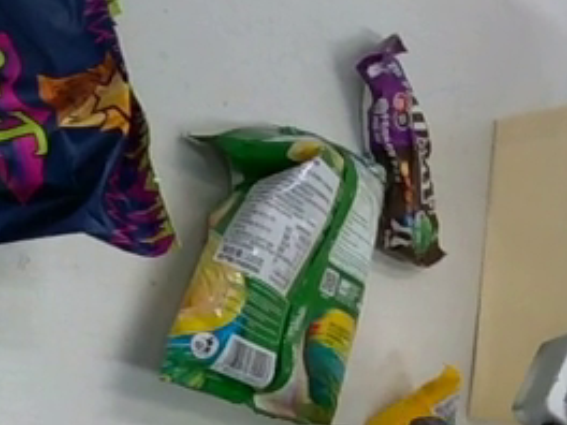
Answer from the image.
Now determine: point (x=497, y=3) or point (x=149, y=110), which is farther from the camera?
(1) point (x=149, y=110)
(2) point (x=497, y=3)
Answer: (2)
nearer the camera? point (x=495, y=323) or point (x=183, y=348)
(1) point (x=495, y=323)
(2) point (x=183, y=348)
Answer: (2)
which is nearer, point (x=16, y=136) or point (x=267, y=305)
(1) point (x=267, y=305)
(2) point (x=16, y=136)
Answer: (2)
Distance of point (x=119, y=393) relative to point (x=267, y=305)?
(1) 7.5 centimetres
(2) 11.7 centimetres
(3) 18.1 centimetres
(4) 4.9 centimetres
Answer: (1)
